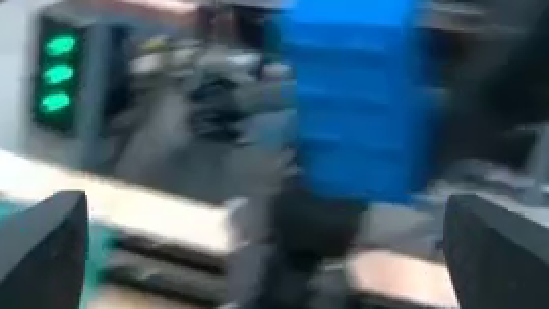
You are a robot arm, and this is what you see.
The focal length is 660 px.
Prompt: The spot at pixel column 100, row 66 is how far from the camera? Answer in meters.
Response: Approx. 1.819 meters

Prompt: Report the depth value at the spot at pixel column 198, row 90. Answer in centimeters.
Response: Approx. 259.0 centimeters

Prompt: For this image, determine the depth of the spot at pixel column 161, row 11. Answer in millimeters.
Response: Approx. 1641 millimeters

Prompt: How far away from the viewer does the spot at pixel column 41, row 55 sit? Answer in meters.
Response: Approx. 2.564 meters

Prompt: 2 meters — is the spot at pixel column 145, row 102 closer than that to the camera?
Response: No

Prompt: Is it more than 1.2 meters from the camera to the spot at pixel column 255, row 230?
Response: No

